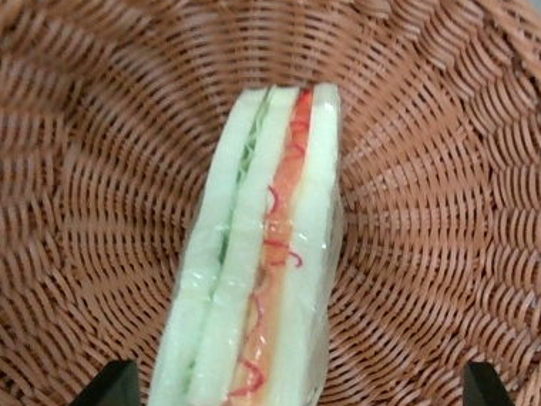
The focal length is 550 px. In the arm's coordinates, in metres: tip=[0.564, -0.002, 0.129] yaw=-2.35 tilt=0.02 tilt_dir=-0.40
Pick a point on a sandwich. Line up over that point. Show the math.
Sandwich: pixel (255, 287)
Spot straight below the gripper: (310, 341)
Offset right in the picture ≈ -0.019 m
Offset up in the picture ≈ 0.016 m
Picture right, in the arm's axes = (cos(yaw), sin(yaw)) = (cos(-2.35), sin(-2.35)) = (-0.703, -0.711)
Picture up, in the arm's axes = (-sin(yaw), cos(yaw)) = (0.711, -0.703)
Move = offset right × picture right + offset up × picture up = -0.019 × (-0.703, -0.711) + 0.016 × (0.711, -0.703) = (0.025, 0.002) m
Target = tip + move = (0.564, -0.002) + (0.025, 0.002) = (0.589, 0.000) m
Length of the move = √(0.025² + 0.002²) = 0.025 m
Lined up before the move (within 0.02 m)? 0.025 ≥ 0.02, so no
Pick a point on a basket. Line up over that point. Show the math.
Basket: pixel (457, 128)
Spot straight below the gripper: (310, 341)
Offset right in the picture ≈ 0.065 m
Offset up in the picture ≈ 0.067 m
Picture right, in the arm's axes = (cos(yaw), sin(yaw)) = (cos(-2.35), sin(-2.35)) = (-0.703, -0.711)
Picture up, in the arm's axes = (-sin(yaw), cos(yaw)) = (0.711, -0.703)
Move = offset right × picture right + offset up × picture up = 0.065 × (-0.703, -0.711) + 0.067 × (0.711, -0.703) = (0.002, -0.093) m
Target = tip + move = (0.564, -0.002) + (0.002, -0.093) = (0.566, -0.095) m
Length of the move = √(0.002² + (-0.093)²) = 0.093 m
Lined up before the move (within 0.02 m)? 0.093 ≥ 0.02, so no
